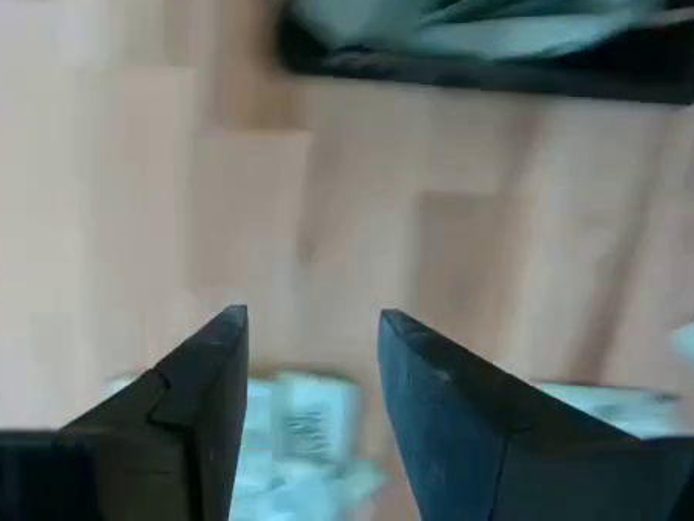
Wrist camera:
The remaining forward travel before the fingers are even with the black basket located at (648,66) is 74 mm.
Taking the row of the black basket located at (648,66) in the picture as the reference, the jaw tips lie below it.
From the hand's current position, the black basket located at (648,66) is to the right.
